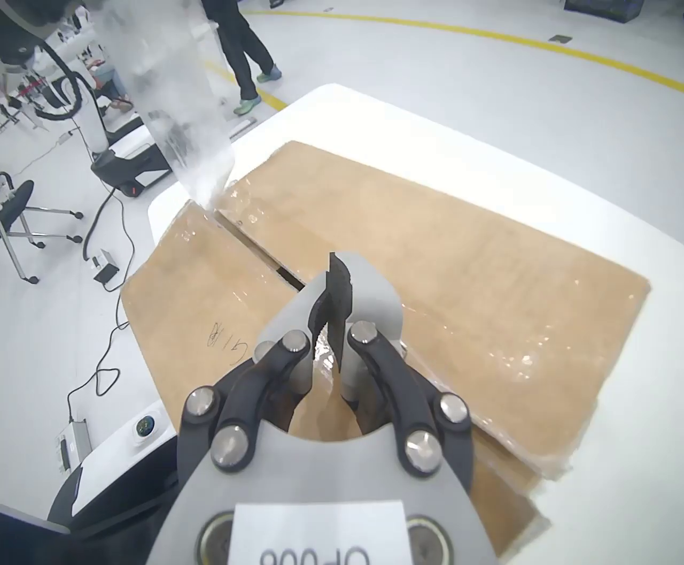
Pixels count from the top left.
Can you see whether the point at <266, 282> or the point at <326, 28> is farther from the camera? point at <326, 28>
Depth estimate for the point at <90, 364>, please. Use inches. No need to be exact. 47
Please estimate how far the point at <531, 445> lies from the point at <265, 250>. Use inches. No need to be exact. 7
